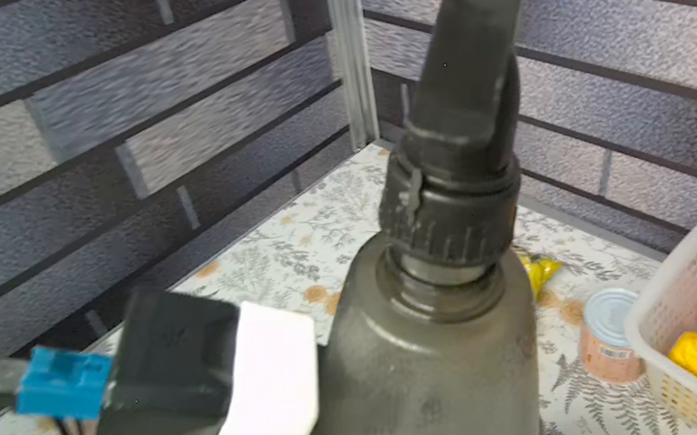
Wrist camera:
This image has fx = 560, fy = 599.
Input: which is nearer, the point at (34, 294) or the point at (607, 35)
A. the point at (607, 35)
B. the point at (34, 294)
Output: A
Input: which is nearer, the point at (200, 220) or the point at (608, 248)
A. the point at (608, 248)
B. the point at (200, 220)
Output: A
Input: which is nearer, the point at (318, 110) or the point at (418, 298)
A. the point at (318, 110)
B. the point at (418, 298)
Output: B
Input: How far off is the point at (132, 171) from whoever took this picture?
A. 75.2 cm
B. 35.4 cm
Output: A
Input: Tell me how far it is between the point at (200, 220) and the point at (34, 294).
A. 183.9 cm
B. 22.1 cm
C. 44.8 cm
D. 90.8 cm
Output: B
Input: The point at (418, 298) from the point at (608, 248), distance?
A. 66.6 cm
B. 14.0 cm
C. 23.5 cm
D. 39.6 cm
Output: A
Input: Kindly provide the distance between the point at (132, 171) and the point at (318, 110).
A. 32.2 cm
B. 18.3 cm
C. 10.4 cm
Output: A
